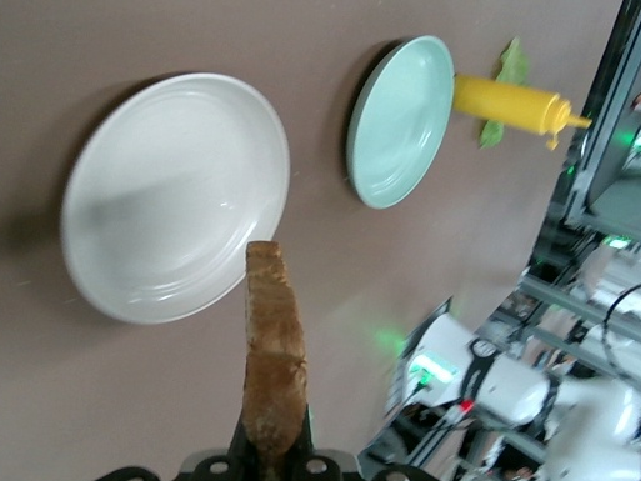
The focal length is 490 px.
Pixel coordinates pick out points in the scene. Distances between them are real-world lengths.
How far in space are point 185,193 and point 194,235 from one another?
1.61 inches

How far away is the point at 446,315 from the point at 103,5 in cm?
91.1

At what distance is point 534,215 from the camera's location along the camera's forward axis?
54.46 inches

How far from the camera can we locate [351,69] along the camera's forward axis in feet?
1.607

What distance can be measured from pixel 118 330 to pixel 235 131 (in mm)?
189

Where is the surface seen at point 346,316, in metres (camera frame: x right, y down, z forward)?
(0.038, 0.112, 0.709)

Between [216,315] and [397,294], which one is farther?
[397,294]

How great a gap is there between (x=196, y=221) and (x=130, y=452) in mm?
246

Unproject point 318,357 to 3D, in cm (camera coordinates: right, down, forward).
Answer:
(-0.4, 16.8, 69.0)

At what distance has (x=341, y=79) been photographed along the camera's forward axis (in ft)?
1.587

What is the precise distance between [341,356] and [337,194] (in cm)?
30.3

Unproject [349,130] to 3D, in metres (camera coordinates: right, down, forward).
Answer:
(0.030, -0.116, 0.513)

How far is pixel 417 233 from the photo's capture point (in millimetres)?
786

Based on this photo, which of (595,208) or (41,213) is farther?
(595,208)

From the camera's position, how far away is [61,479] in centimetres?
40.7

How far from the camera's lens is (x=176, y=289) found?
406 millimetres

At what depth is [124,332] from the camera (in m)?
0.397

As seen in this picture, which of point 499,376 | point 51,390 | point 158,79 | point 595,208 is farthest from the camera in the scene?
point 595,208

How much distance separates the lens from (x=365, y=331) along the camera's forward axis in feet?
2.573

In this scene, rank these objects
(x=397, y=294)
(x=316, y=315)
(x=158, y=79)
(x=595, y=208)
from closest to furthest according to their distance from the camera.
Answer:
(x=158, y=79) < (x=316, y=315) < (x=397, y=294) < (x=595, y=208)

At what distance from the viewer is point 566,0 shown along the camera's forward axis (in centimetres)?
88.3

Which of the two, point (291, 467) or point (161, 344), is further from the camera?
point (161, 344)

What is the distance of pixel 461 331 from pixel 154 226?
0.792 meters
